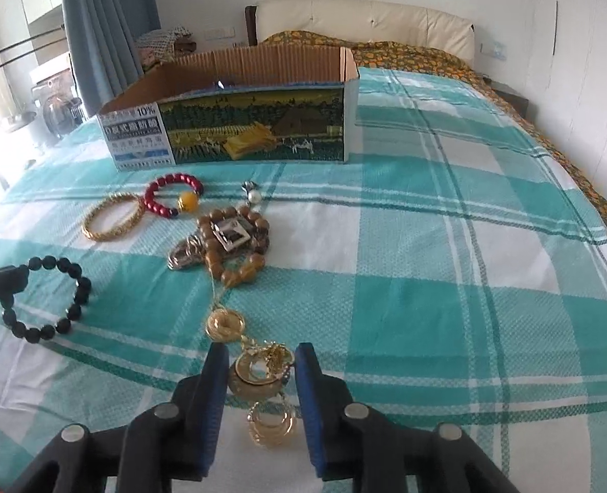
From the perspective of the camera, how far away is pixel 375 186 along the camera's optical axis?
0.28m

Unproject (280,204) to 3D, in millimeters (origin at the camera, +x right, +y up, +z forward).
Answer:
(-19, 35, 261)

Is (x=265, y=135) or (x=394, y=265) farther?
(x=265, y=135)

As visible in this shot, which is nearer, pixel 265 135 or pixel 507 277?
pixel 507 277

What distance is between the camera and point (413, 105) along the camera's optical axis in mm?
458

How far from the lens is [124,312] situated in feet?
0.60

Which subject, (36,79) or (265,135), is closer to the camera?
(265,135)

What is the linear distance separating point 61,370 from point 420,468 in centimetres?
20.4

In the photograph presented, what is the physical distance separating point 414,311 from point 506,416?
88 millimetres

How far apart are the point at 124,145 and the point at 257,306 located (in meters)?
0.26

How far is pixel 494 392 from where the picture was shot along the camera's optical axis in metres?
0.14

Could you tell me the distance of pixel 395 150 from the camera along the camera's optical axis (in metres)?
0.33

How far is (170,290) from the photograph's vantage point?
0.20 metres

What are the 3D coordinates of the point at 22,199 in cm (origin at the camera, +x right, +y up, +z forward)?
(-39.5, 7.8, 31.2)

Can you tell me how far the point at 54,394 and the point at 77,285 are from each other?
3.35 inches

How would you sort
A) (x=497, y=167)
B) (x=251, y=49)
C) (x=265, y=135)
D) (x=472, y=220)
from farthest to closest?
(x=251, y=49) > (x=497, y=167) > (x=265, y=135) > (x=472, y=220)

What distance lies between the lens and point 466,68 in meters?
1.78

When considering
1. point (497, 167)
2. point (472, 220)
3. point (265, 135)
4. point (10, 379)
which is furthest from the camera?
point (497, 167)

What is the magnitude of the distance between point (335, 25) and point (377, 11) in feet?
1.11

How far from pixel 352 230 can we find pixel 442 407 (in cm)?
14.2

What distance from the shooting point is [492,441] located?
119 mm

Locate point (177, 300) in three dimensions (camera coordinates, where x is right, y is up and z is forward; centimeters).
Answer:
(-8.1, -3.5, 19.0)

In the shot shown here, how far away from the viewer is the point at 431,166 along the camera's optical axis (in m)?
0.31
